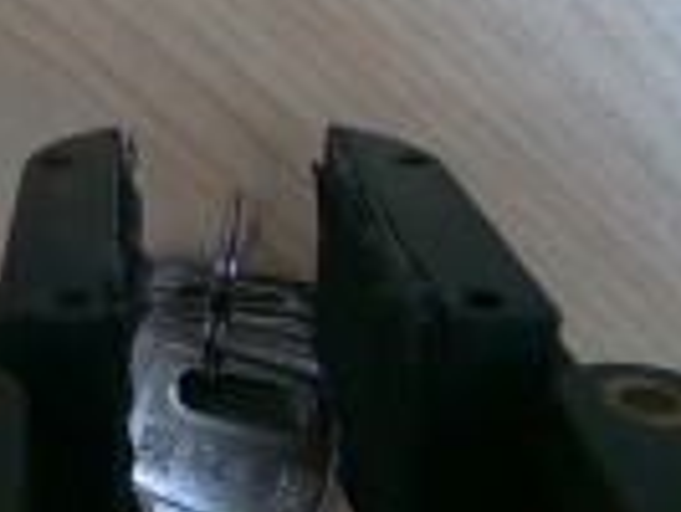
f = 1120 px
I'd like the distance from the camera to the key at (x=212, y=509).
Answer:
121 millimetres
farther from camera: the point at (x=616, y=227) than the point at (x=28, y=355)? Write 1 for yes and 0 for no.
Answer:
1
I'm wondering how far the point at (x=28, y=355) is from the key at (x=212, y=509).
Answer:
53 millimetres
